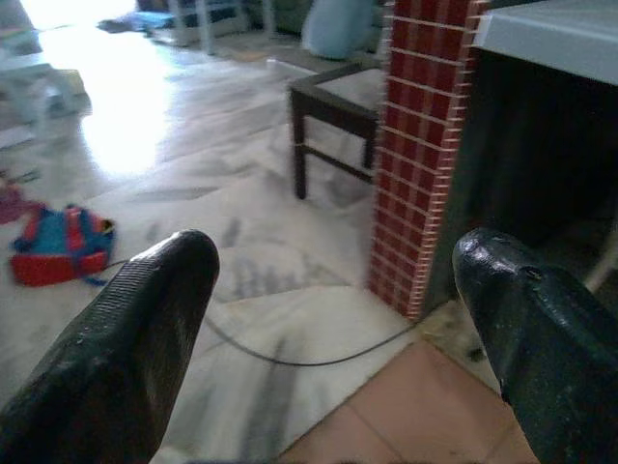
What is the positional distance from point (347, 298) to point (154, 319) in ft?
3.160

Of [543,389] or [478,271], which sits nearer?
[543,389]

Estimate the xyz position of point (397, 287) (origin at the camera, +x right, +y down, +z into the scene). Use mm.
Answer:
(204, 136, 931)

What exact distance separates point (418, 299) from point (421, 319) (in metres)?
0.084

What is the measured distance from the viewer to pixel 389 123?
0.717m

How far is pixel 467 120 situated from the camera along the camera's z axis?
631mm

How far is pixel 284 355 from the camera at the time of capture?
2.929 feet

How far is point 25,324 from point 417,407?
3.057 feet

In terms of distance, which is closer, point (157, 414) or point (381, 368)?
point (157, 414)

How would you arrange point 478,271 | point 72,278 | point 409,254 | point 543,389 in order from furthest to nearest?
point 72,278 > point 409,254 > point 478,271 > point 543,389

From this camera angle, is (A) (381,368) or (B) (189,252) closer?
(B) (189,252)

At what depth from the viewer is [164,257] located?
7.7 cm

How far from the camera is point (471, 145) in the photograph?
67.9 centimetres

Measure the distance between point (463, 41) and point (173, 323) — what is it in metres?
0.596

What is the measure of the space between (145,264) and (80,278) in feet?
3.789

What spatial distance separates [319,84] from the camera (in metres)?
1.127

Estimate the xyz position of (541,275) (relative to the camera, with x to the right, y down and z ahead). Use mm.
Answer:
(41, 8, 70)

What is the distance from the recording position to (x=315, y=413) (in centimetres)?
80.4

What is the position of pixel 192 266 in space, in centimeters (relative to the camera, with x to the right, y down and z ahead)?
(-2.5, 0.8, 8.4)

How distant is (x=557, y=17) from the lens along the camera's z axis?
450 millimetres

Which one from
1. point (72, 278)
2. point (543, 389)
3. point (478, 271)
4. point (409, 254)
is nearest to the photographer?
point (543, 389)

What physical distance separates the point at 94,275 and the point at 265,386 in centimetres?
58.0

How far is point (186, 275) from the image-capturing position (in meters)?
0.080
